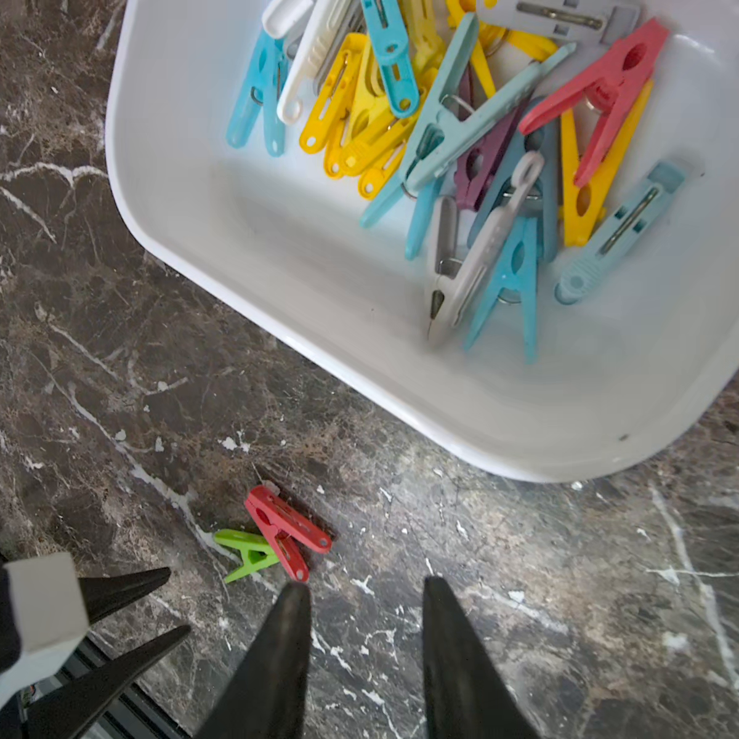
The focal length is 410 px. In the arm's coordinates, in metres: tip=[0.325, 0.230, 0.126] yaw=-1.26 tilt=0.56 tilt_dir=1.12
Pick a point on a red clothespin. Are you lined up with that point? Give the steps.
Red clothespin: at (613, 80)
Where the gripper would land: (464, 460)
Error right in the picture: about 0.051 m
Error up in the picture: about 0.140 m
Picture right, in the arm's axes = (cos(yaw), sin(yaw)) = (cos(-1.26), sin(-1.26)) = (0.306, -0.952)
Picture up, in the arm's axes = (-sin(yaw), cos(yaw)) = (0.952, 0.306)
Move = error right * picture right + error up * picture up = 0.051 * (0.306, -0.952) + 0.140 * (0.952, 0.306) = (0.149, -0.006) m
New position = tip + move = (0.325, 0.230) + (0.149, -0.006) = (0.474, 0.224) m
Distance to move = sqrt(0.149^2 + (-0.006)^2) = 0.149 m
Lined up (within 0.02 m)? 0.149 >= 0.02, so no
